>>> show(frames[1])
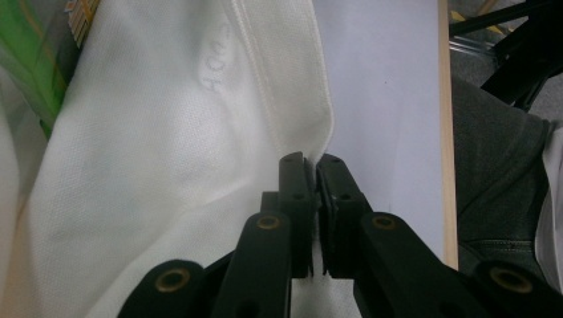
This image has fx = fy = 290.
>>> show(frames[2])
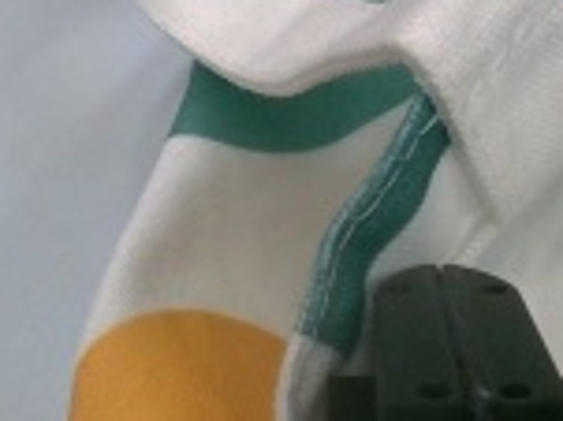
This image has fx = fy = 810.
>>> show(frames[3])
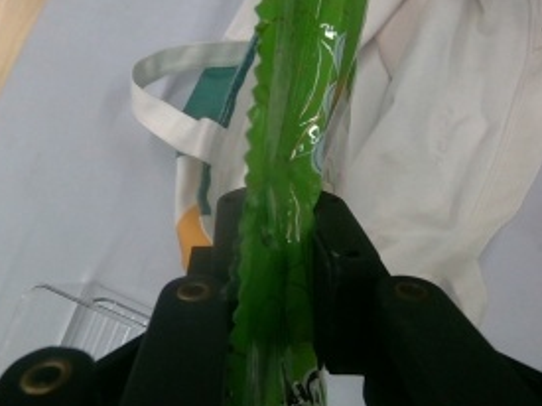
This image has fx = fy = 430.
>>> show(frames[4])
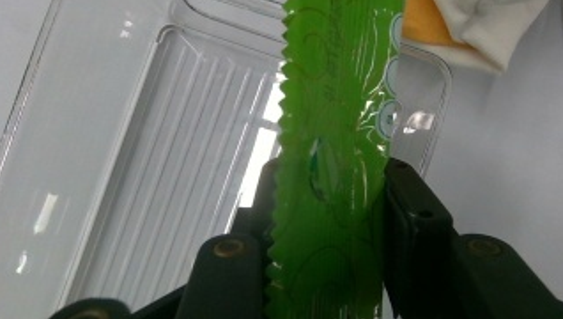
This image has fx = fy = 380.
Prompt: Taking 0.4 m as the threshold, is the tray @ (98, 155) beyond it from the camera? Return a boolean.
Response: false

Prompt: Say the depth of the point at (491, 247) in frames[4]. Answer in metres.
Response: 0.072

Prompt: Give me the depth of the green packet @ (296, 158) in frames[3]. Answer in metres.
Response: 0.086

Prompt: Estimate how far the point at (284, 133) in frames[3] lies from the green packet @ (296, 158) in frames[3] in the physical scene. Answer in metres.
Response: 0.006

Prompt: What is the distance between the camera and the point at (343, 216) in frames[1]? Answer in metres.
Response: 0.076

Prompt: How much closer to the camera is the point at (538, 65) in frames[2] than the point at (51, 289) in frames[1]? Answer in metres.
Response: 0.024

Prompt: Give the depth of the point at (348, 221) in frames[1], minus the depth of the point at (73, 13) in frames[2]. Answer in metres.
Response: -0.164

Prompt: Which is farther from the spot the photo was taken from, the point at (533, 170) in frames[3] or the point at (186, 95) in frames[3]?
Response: point at (186, 95) in frames[3]

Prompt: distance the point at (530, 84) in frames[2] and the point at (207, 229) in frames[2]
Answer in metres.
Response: 0.082

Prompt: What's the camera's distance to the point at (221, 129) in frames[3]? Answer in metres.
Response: 0.247

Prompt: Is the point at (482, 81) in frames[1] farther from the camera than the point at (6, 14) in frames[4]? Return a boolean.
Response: true

